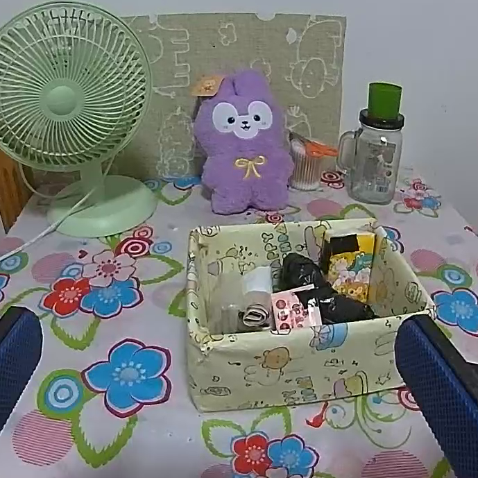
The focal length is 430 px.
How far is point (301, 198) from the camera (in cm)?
67.6
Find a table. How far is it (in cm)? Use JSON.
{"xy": [142, 467], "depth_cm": 28.0}
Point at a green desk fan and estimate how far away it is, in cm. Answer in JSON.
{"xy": [66, 114], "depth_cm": 46.5}
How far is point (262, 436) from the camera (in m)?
0.307
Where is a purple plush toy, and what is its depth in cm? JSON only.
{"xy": [244, 148], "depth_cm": 62.1}
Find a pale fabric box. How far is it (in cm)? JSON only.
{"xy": [302, 367], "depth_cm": 29.7}
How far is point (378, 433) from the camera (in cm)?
29.7
